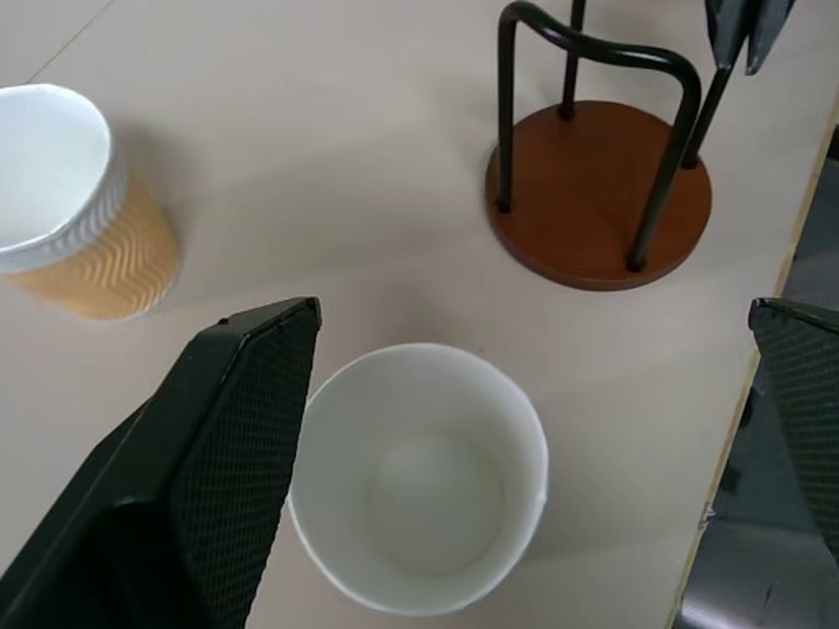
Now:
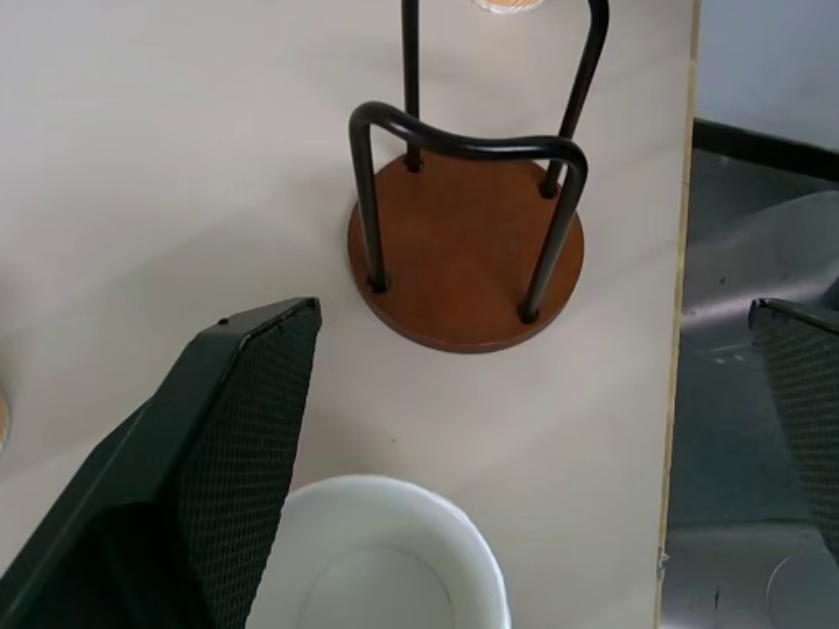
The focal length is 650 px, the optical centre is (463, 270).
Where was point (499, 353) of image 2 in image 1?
[600, 294]
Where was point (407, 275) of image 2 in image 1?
[525, 210]
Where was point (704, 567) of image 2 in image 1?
[761, 561]
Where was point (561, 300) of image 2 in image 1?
[672, 261]
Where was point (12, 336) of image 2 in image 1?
[192, 200]
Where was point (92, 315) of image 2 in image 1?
[256, 195]
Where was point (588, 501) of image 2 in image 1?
[649, 444]
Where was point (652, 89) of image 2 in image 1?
[804, 79]
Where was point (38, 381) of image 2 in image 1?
[206, 239]
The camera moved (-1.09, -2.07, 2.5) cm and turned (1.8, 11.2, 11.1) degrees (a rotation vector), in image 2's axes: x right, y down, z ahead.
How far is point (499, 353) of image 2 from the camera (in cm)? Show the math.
In image 1: (600, 294)
Lens distortion: small
Corrected for the turn = (600, 294) rotated by (-1.8, -11.2, -11.1) degrees = (476, 300)
Parallax in y = 300 - 353 = -53 px
Pixels from centre = 300 - 270 = 30 px
Depth = (focal length * move down - pixels from centre * move ahead) / parallax = (650 * (-2.07) - 30 * 2.5) / (-53) = (-1345.5 - 75) / (-53) = -1420.5 / (-53) = 26.8 cm
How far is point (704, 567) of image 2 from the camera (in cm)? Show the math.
In image 1: (761, 561)
Lens distortion: small
Corrected for the turn = (761, 561) rotated by (-1.8, -11.2, -11.1) degrees = (669, 516)
Parallax in y = 516 - 567 = -51 px
Pixels from centre = 516 - 270 = 246 px
Depth = (focal length * move down - pixels from centre * move ahead) / parallax = (650 * (-2.07) - 246 * 2.5) / (-51) = (-1345.5 - 615) / (-51) = -1960.5 / (-51) = 38.4 cm
